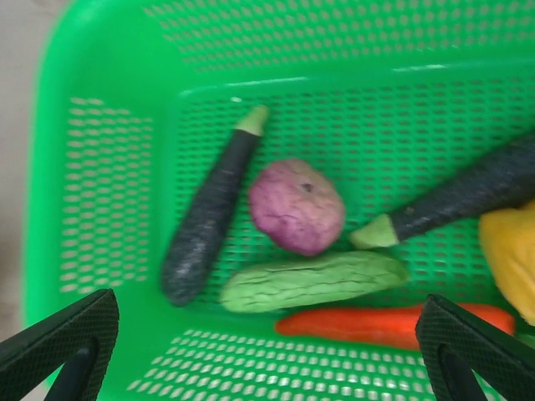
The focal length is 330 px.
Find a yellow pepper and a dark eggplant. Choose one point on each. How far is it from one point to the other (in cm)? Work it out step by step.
Yellow pepper: at (506, 229), depth ~ 17.4 cm
Dark eggplant: at (197, 240), depth ~ 23.4 cm
Difference across the image ~ 17.7 cm
Depth difference = 23.4 - 17.4 = 6.0 cm
Distance = sqrt(difference across the image**2 + depth difference**2) = sqrt(17.7**2 + 6.0**2) = 18.7 cm
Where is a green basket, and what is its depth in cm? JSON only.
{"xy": [387, 92], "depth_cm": 24.0}
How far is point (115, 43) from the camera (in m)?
0.22
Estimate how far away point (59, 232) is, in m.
0.21
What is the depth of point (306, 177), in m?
0.21
